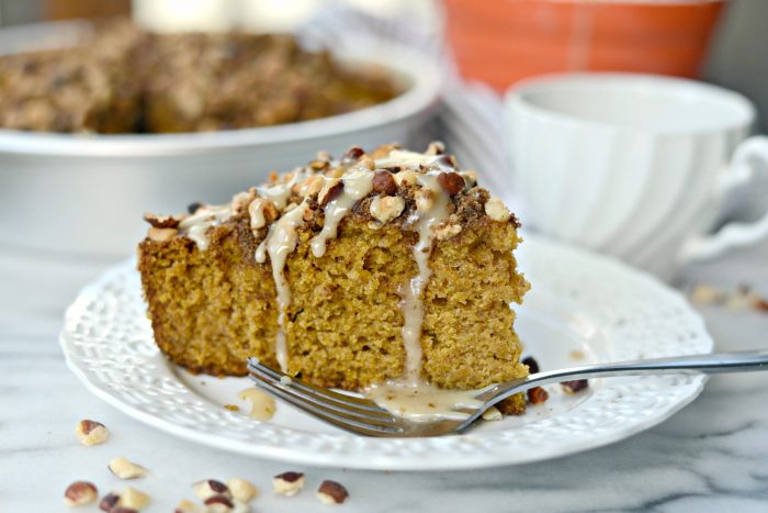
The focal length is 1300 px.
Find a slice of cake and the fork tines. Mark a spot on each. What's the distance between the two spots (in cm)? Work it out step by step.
Slice of cake: pixel (342, 275), depth ≈ 36.8 cm
Fork tines: pixel (326, 402), depth ≈ 35.1 cm
Offset across the image ≈ 3.4 cm
Depth offset = 36.8 − 35.1 = 1.7 cm
Distance = √(offset across the image² + depth offset²) = √(3.4² + 1.7²) = 3.8 cm
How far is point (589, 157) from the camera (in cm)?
44.3
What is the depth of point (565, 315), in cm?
41.4
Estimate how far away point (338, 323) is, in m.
0.37
